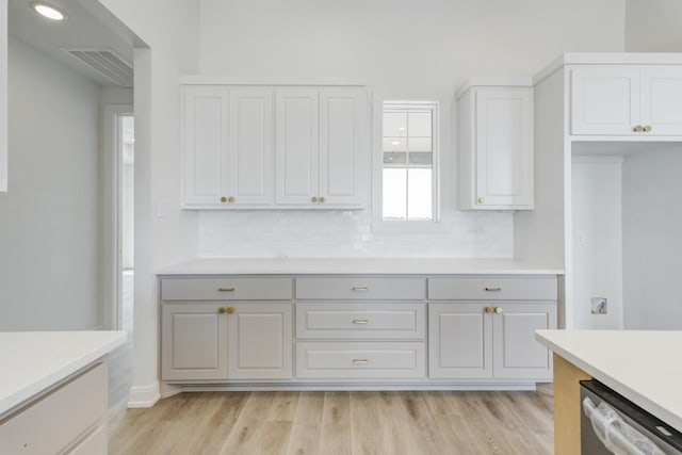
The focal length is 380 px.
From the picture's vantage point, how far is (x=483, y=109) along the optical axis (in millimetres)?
2904

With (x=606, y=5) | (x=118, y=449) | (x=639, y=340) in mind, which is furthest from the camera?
(x=606, y=5)

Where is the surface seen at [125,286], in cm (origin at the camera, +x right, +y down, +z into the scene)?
(-362, 98, 634)

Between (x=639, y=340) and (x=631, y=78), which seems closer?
(x=639, y=340)

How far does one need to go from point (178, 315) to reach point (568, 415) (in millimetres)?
2289

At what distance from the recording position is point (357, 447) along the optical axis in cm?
202

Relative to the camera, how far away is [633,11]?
3.16m

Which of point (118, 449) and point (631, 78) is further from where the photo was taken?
point (631, 78)

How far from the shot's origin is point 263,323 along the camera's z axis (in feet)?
8.46

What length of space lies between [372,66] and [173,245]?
2.20 m

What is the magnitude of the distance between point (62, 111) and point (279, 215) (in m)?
2.17

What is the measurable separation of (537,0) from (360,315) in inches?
122

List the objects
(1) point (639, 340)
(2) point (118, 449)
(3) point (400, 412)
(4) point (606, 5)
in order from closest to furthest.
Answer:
(1) point (639, 340) < (2) point (118, 449) < (3) point (400, 412) < (4) point (606, 5)

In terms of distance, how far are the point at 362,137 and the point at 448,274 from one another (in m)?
1.22

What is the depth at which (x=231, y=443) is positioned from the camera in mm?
2051

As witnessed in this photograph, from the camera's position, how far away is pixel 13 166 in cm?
297

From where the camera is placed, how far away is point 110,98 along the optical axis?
12.5 ft

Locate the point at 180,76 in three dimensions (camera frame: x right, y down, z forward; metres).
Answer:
(-1.23, -1.16, 2.89)

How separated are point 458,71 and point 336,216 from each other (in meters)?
1.64

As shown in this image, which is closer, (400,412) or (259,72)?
(400,412)

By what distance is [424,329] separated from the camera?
260cm

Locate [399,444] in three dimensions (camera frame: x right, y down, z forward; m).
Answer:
(0.31, 1.17, 2.04)

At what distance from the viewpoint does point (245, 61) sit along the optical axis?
3.27m
